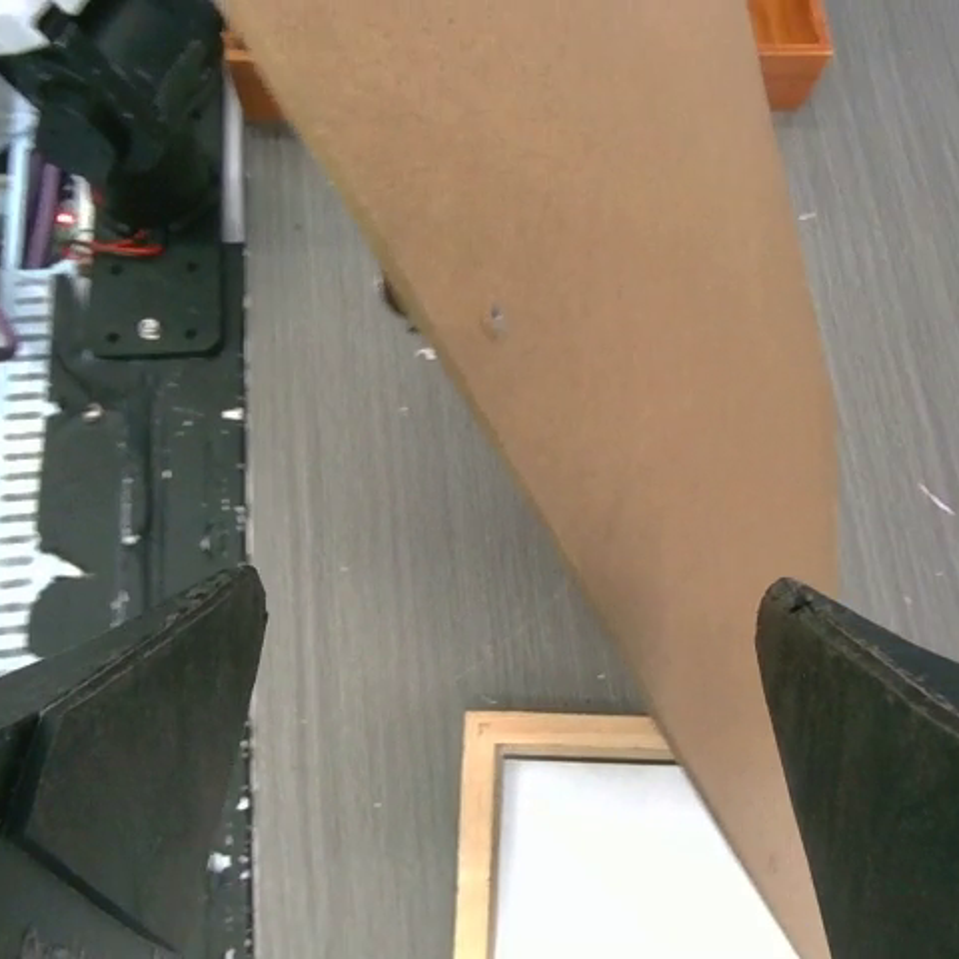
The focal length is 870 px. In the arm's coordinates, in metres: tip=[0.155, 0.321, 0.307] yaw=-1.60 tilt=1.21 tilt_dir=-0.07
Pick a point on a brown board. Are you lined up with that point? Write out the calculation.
Brown board: at (536, 134)
Spot straight below the gripper: (445, 720)
Error right in the image ≈ 0.000 m
Error up in the image ≈ 0.060 m
Image right, in the arm's axes = (cos(yaw), sin(yaw)) = (cos(-1.60), sin(-1.60)) = (-0.029, -1.000)
Image up, in the arm's axes = (-sin(yaw), cos(yaw)) = (1.000, -0.029)
Move = error right · image right + error up · image up = 0.000 · (-0.029, -1.000) + 0.060 · (1.000, -0.029) = (0.060, -0.002) m
New position = tip + move = (0.155, 0.321) + (0.060, -0.002) = (0.215, 0.319) m
Length of the move = √(0.060² + (-0.002)²) = 0.060 m
Lined up (within 0.02 m)? 0.060 ≥ 0.02, so no
